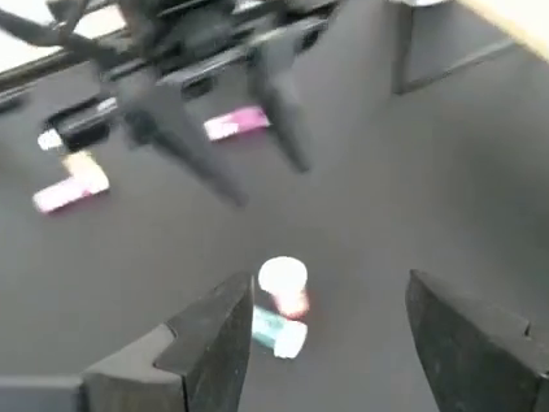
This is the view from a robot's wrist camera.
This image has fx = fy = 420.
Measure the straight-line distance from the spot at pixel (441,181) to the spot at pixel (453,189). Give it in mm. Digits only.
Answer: 14
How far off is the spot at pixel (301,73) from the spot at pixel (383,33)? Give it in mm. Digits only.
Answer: 126
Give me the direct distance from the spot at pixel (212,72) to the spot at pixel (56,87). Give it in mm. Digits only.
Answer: 428
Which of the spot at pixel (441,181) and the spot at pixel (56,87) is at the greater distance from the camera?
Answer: spot at pixel (56,87)
